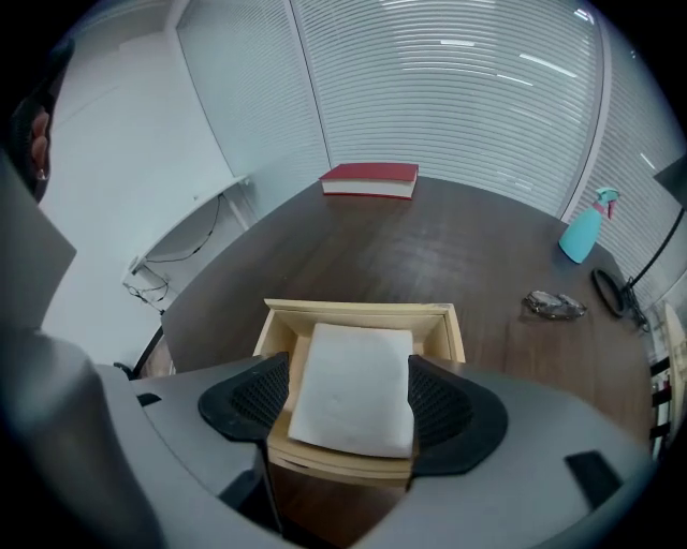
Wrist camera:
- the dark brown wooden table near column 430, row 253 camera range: 26.1 centimeters
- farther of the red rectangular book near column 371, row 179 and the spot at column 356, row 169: the spot at column 356, row 169
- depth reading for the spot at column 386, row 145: 54.5 centimeters
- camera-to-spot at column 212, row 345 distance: 20.9 centimeters
